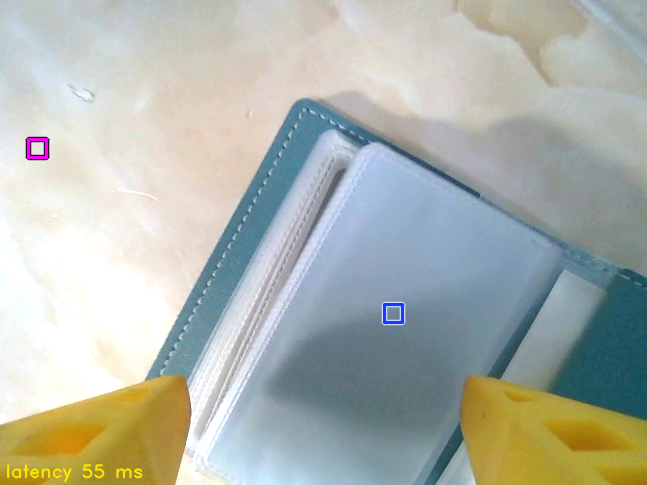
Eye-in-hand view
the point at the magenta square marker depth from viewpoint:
11 centimeters.
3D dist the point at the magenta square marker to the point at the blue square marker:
11 centimeters.
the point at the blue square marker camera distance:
10 centimeters.
